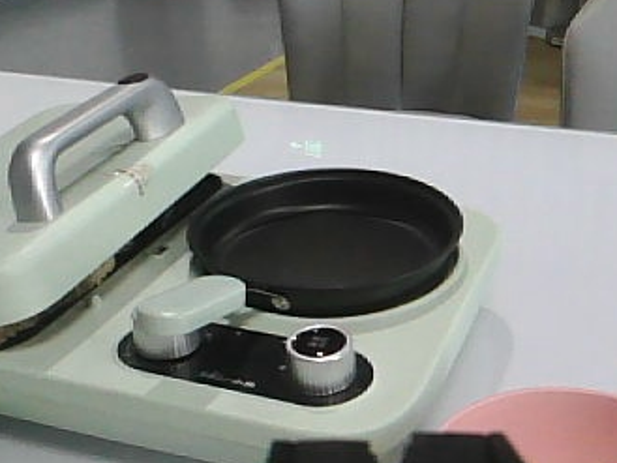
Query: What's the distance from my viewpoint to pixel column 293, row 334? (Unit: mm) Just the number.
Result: 476
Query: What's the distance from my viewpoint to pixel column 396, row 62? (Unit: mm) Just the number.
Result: 1850
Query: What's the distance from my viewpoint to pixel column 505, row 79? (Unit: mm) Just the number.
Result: 1721
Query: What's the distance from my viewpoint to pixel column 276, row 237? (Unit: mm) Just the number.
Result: 585
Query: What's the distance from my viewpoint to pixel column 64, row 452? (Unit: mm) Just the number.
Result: 493
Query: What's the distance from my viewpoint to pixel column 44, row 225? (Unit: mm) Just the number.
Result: 477
